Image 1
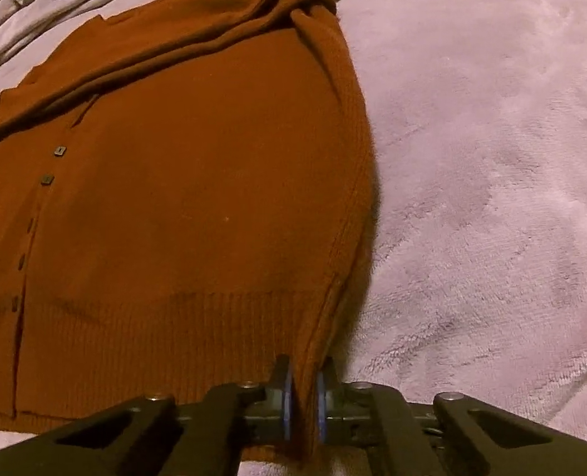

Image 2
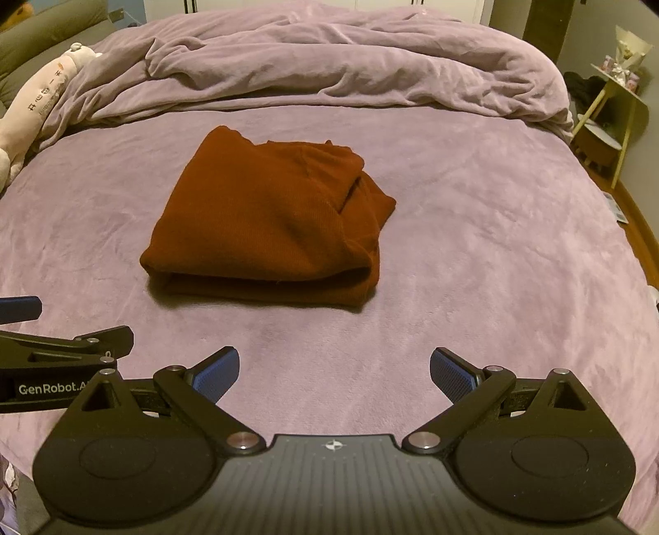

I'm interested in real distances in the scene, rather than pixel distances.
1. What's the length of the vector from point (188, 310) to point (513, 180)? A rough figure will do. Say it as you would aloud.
Four hundred ninety-five millimetres
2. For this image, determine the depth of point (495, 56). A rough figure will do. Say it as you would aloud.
Five hundred nineteen millimetres
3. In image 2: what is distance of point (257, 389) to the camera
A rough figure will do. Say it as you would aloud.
Two hundred thirty-nine millimetres
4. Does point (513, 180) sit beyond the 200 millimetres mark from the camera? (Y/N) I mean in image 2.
Y
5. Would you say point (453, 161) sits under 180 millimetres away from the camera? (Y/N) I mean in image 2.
N
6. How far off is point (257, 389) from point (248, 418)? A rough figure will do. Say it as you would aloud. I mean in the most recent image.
Twenty-six millimetres
